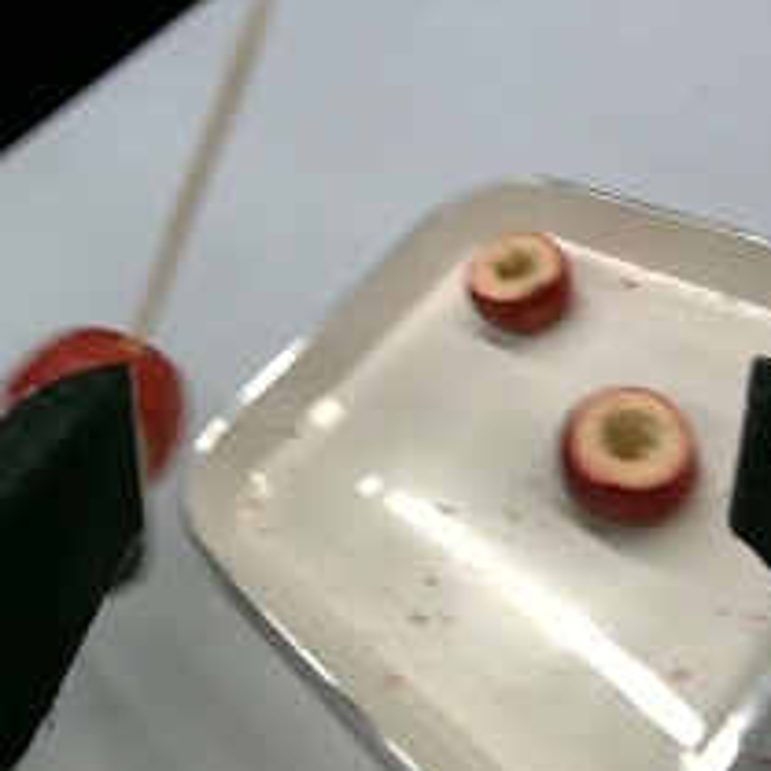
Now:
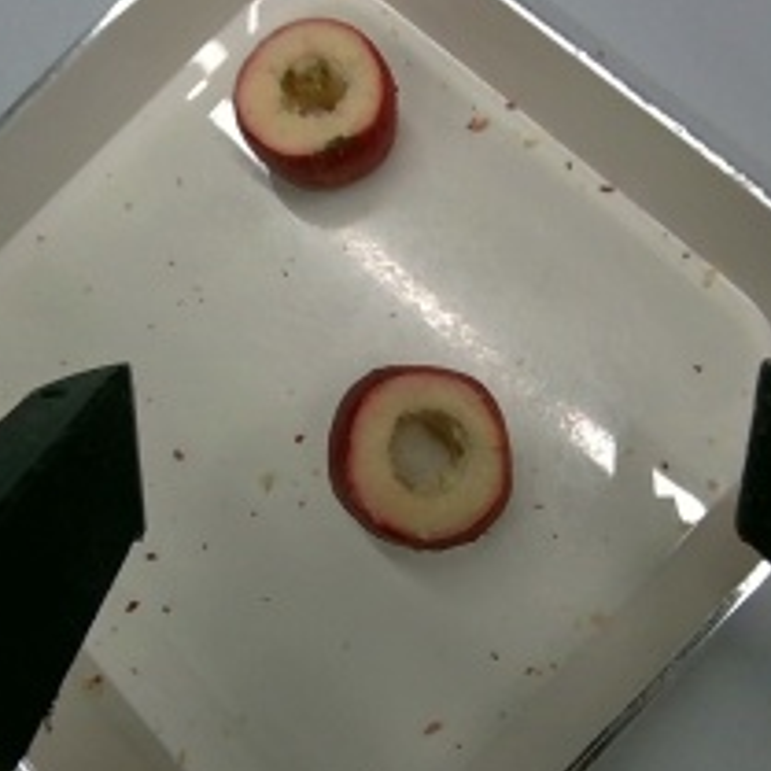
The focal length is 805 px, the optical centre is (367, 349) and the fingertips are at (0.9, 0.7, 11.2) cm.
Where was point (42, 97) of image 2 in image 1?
[331, 322]
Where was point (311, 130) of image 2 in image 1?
[517, 285]
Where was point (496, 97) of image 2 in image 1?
[638, 270]
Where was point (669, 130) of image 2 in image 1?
[754, 242]
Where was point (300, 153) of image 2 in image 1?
[511, 299]
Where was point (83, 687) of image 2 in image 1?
[379, 685]
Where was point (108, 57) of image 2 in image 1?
[379, 294]
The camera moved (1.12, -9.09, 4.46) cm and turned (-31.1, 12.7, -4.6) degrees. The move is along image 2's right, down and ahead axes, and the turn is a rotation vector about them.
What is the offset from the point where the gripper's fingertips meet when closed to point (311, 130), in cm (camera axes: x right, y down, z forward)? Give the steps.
Same point in image 1: (517, 285)
Lens distortion: small
Without the rotation = (517, 285) rotated by (31.1, -12.7, 4.6) degrees = (371, -214)
Parallax in y = -214 − 130 = -344 px
Pixels from centre = -214 − 349 = -563 px
Depth = (focal length × move down − pixels from centre × move ahead) ÷ parallax = (805 × (-9.09) − (-563) × 4.46) ÷ (-344) = (-7317.45 − (-2510.98)) ÷ (-344) = -4806.47 ÷ (-344) = 14.0 cm
Right of the camera = (x − centre x) × depth ÷ focal length = (311 − 367) × 14.0 ÷ 805 = -1.0 cm
Down from the camera = (y − centre y) × depth ÷ focal length = (130 − 349) × 14.0 ÷ 805 = -3.8 cm
Offset = (right, down, depth) − fingertips = (-1.0, -3.8, 14.0) − (0.9, 0.7, 11.2) = (-1.9, -4.5, 2.8) cm
Would the fingertips close on that exact spot? no
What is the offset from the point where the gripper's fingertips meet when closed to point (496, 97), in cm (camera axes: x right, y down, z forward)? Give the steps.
Same point in image 1: (638, 270)
Lens distortion: small
Without the rotation = (638, 270) rotated by (31.1, -12.7, 4.6) degrees = (510, -210)
Parallax in y = -210 − 97 = -307 px
Pixels from centre = -210 − 349 = -559 px
Depth = (focal length × move down − pixels from centre × move ahead) ÷ parallax = (805 × (-9.09) − (-559) × 4.46) ÷ (-307) = (-7317.45 − (-2493.14)) ÷ (-307) = -4824.31 ÷ (-307) = 15.7 cm
Right of the camera = (x − centre x) × depth ÷ focal length = (496 − 367) × 15.7 ÷ 805 = 2.5 cm
Down from the camera = (y − centre y) × depth ÷ focal length = (97 − 349) × 15.7 ÷ 805 = -4.9 cm
Offset = (right, down, depth) − fingertips = (2.5, -4.9, 15.7) − (0.9, 0.7, 11.2) = (1.6, -5.6, 4.5) cm
Would the fingertips close on that exact spot? no
